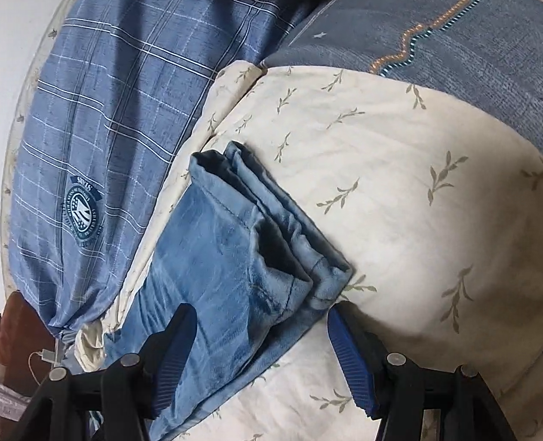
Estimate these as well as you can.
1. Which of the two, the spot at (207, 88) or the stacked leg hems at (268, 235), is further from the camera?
The spot at (207, 88).
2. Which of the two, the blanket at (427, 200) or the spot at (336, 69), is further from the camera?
The spot at (336, 69).
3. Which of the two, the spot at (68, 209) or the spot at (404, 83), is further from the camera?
The spot at (68, 209).
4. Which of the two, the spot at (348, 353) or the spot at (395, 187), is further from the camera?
The spot at (395, 187).
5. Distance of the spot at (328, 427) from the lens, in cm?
9.2 centimetres.
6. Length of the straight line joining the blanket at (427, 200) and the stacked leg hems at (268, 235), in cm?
8.2 centimetres.
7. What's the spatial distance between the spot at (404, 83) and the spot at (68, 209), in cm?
65.8 centimetres.
